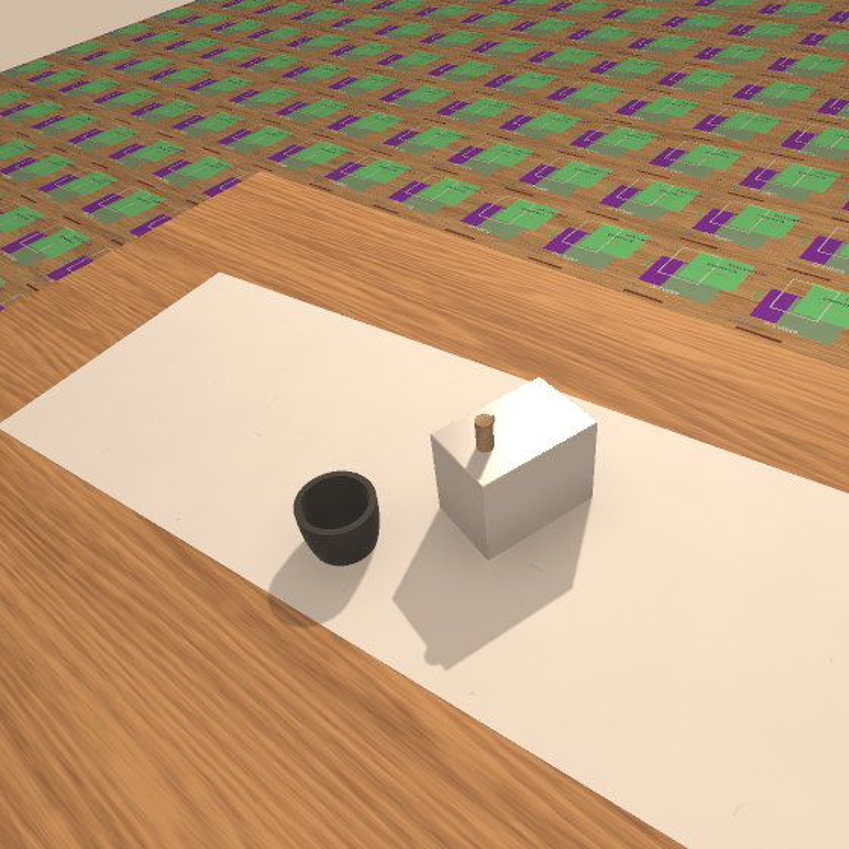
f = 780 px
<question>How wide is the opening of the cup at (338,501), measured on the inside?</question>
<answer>roughly 41 mm</answer>
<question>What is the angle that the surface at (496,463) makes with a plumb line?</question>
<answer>roughly 90 degrees</answer>
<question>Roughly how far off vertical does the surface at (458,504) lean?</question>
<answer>roughly 0 degrees</answer>
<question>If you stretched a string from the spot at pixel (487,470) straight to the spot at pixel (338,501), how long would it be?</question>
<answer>roughly 111 mm</answer>
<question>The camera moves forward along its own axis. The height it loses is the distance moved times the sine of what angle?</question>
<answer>roughly 43 degrees</answer>
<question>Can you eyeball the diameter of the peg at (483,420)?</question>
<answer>roughly 10 mm</answer>
